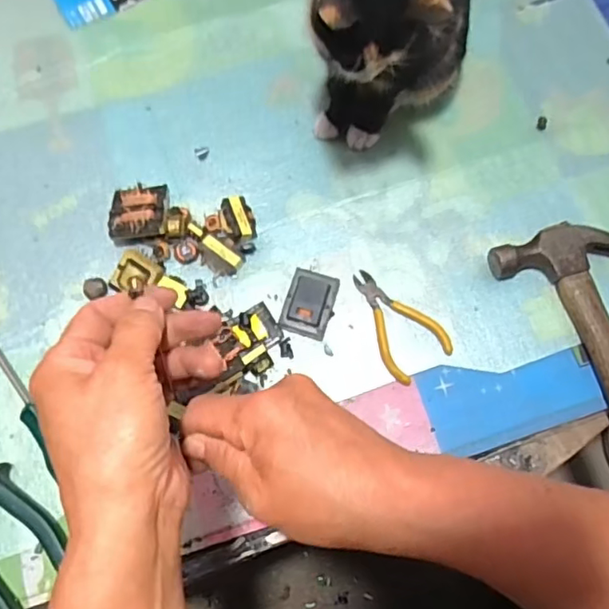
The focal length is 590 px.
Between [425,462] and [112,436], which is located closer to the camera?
[112,436]

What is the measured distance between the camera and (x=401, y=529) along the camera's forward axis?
0.26m

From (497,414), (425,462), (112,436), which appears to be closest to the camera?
(112,436)

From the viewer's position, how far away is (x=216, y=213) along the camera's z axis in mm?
549

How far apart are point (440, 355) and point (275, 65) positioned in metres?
0.34

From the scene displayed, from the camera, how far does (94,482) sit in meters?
0.24

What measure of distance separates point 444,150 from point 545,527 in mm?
393

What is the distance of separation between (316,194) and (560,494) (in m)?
0.36

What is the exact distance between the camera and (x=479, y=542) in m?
0.26

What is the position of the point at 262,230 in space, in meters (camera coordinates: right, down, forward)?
(-0.039, -0.069, 0.546)

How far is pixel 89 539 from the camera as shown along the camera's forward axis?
0.772 ft

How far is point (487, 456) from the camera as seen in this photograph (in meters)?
0.49

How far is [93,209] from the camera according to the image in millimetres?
561

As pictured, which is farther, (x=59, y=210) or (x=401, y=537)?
(x=59, y=210)

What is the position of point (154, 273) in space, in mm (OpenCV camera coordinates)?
(-130, -27, 510)

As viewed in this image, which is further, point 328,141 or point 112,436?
point 328,141

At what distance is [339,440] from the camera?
27.7 centimetres

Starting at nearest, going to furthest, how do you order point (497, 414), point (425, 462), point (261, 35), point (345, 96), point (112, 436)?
point (112, 436) < point (425, 462) < point (497, 414) < point (345, 96) < point (261, 35)

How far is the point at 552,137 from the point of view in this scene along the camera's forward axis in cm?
56.8

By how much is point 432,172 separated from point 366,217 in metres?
0.08

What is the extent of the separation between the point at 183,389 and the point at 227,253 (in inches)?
4.97

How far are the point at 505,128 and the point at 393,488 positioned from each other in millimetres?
428

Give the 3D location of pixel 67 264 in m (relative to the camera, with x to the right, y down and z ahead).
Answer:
(-0.220, -0.037, 0.547)
